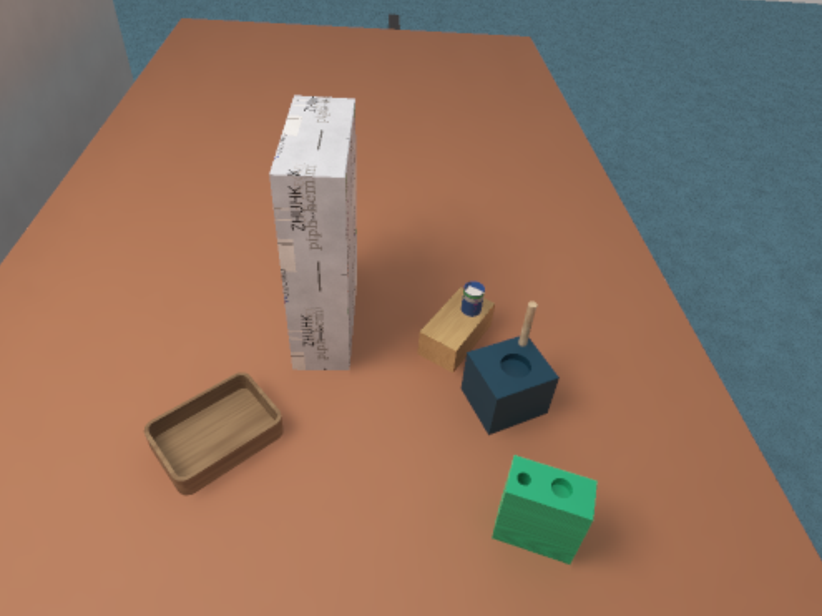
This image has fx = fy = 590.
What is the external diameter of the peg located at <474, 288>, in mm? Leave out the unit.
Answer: 22
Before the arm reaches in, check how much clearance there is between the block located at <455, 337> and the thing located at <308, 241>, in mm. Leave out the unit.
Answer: 69
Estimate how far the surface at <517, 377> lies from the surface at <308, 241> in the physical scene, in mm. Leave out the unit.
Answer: 226
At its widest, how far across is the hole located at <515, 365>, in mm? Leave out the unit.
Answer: 29
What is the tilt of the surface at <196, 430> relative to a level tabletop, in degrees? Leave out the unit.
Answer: 0
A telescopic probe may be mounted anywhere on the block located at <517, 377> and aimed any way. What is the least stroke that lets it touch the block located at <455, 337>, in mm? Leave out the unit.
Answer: 20
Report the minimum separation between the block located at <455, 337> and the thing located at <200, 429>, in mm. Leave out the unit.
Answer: 153
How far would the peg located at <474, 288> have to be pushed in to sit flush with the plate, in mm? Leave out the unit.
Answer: 31
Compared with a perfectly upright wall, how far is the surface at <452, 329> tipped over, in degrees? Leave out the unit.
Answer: 90
